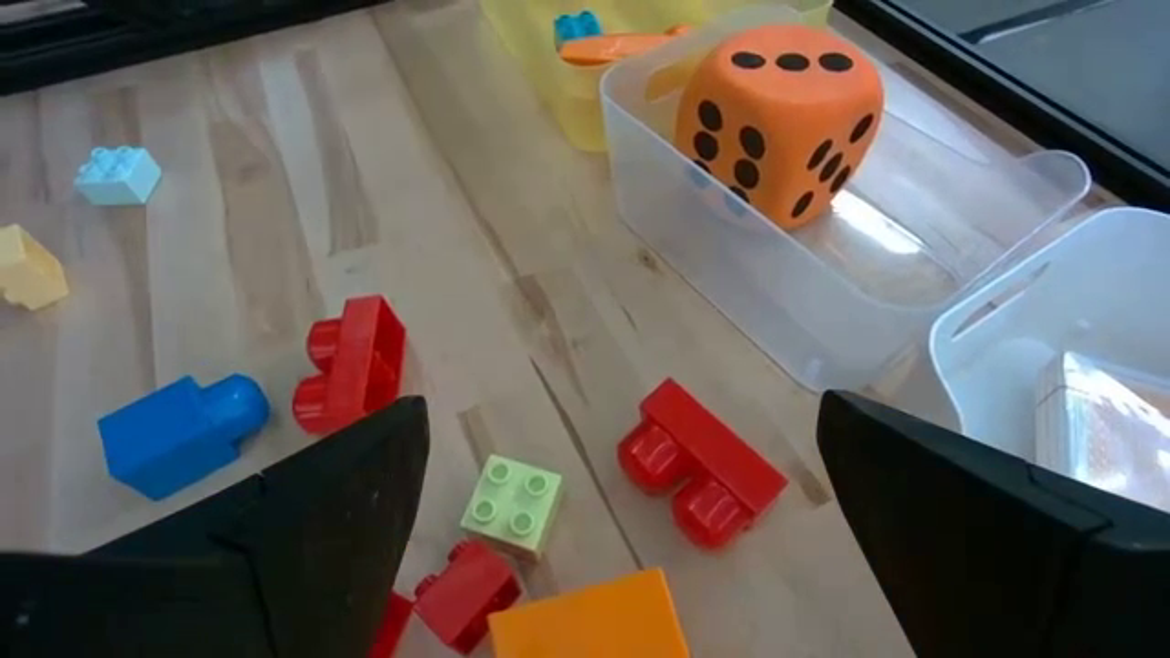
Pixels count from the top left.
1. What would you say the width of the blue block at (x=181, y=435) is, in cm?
4.3
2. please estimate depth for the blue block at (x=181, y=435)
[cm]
24.5
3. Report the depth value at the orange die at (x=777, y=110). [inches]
10.9
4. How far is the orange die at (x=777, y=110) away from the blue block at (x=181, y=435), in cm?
29.9
